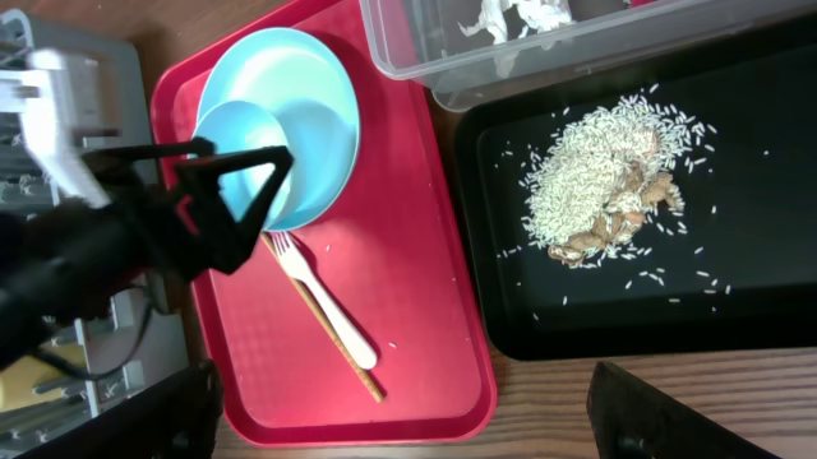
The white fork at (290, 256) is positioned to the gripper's left.
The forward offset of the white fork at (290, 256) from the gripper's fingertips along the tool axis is 11 inches.
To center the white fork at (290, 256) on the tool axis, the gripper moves 4 inches left and 5 inches down.
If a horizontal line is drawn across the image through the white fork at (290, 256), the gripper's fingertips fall below it.
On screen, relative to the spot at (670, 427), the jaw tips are higher.
